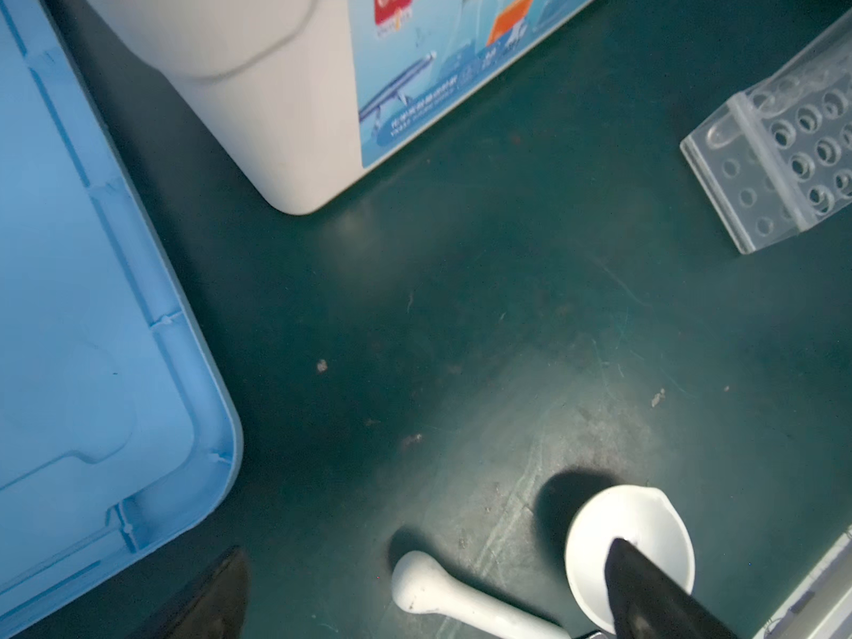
Prompt: If you faced the camera, which of your ears, left or right, would be farther from the blue lid at <66, 358>?
A. left B. right
Response: A.

Prompt: Would the blue lid at <66, 358> be on the left or right hand side of a person facing the camera head-on?
A. right B. left
Response: A.

